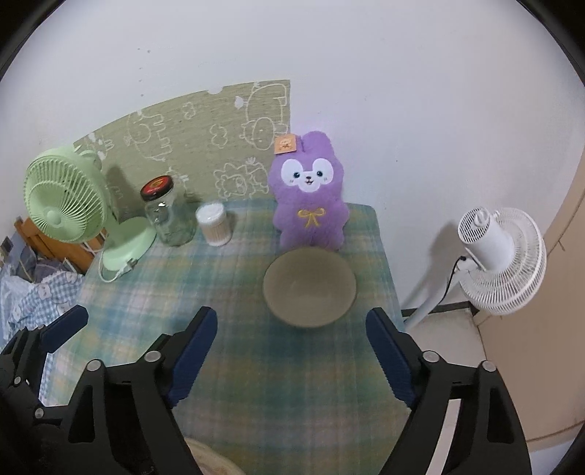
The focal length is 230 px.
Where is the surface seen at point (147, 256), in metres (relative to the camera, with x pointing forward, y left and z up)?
(0.429, 0.321, -0.013)

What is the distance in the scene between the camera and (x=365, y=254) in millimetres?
404

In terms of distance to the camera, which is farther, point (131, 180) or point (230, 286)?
point (131, 180)

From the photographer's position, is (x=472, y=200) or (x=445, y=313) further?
(x=445, y=313)

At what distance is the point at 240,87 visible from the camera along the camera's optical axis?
32.3 centimetres

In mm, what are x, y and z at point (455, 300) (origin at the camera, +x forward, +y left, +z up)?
(950, -875, -268)

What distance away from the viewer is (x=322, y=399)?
24.7cm

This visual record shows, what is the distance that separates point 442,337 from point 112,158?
1532mm

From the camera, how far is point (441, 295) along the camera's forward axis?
1.734 ft

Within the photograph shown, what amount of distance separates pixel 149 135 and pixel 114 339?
0.425m

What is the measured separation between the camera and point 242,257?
0.417 m

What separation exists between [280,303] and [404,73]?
1.496 ft

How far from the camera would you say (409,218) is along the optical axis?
542mm

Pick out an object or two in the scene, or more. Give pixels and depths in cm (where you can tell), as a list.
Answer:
- purple plush (311, 197): 36.5 cm
- beige bowl (309, 289): 33.2 cm
- plate (210, 457)
- white fan (501, 256)

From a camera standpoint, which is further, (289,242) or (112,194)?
(112,194)

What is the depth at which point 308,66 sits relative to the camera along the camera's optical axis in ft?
0.960

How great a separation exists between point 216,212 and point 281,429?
367 millimetres

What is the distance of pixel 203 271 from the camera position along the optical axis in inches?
15.68
